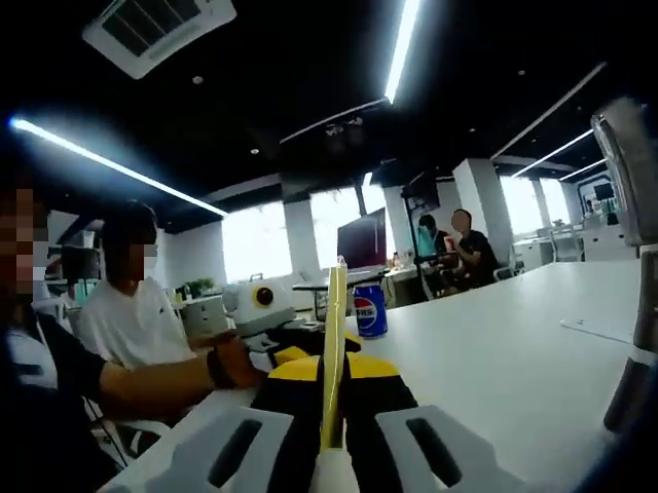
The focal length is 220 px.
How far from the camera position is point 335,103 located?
2.07 metres

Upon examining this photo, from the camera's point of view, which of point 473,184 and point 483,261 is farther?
point 473,184

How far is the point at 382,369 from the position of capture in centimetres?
8.6

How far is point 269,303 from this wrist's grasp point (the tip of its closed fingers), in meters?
0.16

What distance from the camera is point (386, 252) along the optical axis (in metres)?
0.78

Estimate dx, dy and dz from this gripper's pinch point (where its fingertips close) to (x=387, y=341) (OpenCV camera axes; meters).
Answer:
(0.094, 0.114, 0.262)

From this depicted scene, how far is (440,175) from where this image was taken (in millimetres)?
4114

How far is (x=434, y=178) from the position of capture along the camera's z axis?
61.03 inches

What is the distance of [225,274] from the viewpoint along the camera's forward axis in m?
4.25

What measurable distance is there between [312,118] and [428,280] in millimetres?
2316

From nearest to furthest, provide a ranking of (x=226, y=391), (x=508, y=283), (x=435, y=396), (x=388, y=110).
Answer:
(x=435, y=396) < (x=226, y=391) < (x=508, y=283) < (x=388, y=110)

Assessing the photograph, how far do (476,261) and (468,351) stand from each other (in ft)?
6.04

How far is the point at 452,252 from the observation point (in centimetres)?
162.3

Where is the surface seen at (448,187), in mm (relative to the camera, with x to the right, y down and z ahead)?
(2513, -1454, 4077)

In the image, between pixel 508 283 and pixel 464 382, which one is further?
pixel 508 283

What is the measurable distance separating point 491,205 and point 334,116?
378.7cm

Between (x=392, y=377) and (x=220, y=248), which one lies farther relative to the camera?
(x=220, y=248)

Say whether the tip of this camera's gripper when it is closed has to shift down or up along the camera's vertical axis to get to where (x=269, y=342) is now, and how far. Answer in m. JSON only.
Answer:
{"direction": "down", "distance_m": 0.038}

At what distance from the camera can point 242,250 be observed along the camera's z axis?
14.457ft

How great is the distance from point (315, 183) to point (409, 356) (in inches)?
31.67

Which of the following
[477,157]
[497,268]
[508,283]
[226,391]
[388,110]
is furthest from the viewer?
[477,157]

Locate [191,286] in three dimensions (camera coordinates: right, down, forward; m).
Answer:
(-2.093, 0.471, 2.711)

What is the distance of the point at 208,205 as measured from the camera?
3.80 m

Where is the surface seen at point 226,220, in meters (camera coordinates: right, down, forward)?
(-2.400, -0.771, 4.462)

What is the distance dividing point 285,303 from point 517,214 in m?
5.02

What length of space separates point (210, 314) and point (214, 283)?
0.86 meters

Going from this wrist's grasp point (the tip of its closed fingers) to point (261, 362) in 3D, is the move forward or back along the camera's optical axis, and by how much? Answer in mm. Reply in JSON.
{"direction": "forward", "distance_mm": 65}
